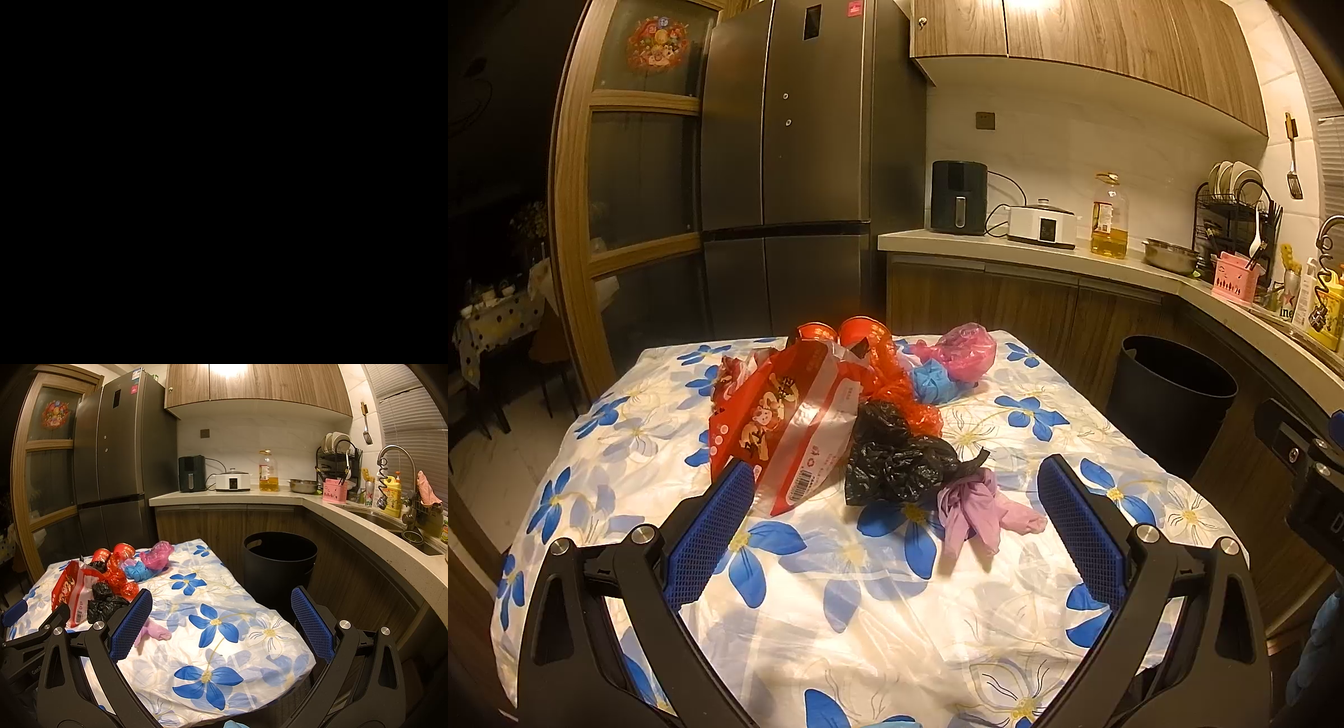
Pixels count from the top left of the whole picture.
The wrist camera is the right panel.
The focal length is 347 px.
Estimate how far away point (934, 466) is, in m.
0.248
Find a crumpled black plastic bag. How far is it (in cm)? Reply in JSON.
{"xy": [897, 457], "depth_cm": 25.8}
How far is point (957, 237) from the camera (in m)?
1.143
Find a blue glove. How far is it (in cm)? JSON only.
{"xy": [932, 381], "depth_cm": 40.8}
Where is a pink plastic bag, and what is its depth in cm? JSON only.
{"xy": [967, 345], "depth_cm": 45.1}
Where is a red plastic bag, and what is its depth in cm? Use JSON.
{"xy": [890, 370], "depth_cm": 36.3}
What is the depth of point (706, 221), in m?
1.105
